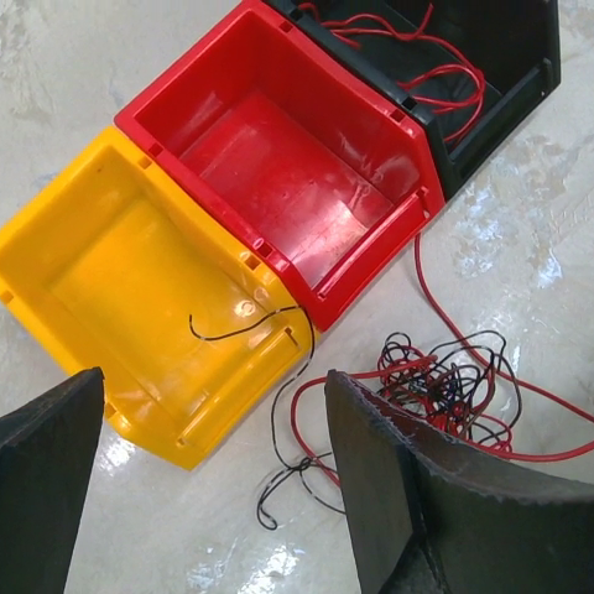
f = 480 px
Mirror this picture across its vertical midline: is the yellow bin at pixel (103,266) now left or right of centre?
Answer:
right
If I pad the canvas so the black bin at pixel (507,37) ends up centred, which side needs the extra padding, right or left?
Answer:
right
